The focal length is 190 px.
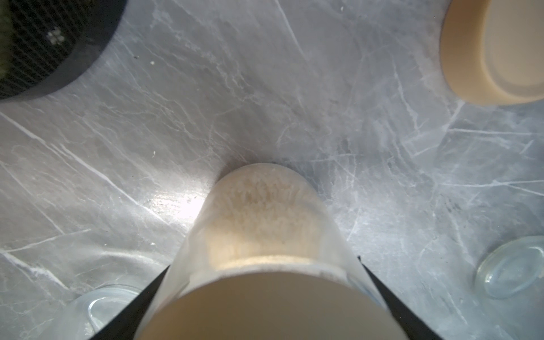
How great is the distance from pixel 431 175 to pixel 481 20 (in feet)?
0.297

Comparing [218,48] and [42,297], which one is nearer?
[218,48]

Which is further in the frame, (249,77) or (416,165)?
(416,165)

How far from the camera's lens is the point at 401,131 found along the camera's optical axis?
0.133 metres

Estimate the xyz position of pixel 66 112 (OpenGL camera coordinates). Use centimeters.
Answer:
(-12.7, 3.1, -12.1)

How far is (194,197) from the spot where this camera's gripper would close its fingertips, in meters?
0.076

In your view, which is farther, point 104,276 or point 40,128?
point 104,276

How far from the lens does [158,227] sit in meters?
0.147

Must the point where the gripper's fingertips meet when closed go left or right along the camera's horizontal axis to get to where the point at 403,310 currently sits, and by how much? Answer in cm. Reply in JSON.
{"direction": "right", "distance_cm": 4.7}

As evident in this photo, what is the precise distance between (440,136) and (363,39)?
3.40 inches

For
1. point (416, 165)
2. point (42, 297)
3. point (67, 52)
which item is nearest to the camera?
point (67, 52)

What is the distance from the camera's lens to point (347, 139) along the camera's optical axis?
0.133 metres

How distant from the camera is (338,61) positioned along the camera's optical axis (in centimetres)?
11.8

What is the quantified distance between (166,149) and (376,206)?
6.36 inches

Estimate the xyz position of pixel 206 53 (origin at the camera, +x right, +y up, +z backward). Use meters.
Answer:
(-0.036, 0.063, -0.114)

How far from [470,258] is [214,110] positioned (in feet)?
0.813

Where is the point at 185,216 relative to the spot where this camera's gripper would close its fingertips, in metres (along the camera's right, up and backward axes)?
(-0.062, 0.015, -0.050)

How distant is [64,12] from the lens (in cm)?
9.7

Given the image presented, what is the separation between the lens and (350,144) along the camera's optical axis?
5.30 inches

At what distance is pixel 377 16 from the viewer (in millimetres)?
112

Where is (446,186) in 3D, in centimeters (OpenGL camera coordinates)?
(14.0, -1.5, -14.8)

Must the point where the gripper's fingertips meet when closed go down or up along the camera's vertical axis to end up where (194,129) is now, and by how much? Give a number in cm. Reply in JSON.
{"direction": "up", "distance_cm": 7.4}

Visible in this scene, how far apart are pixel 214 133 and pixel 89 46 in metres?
0.080

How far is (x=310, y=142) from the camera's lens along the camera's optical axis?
0.436 feet

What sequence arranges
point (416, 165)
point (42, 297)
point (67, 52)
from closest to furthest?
point (67, 52) < point (416, 165) < point (42, 297)

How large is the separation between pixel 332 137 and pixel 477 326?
25.3cm

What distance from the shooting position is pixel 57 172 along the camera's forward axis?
131mm
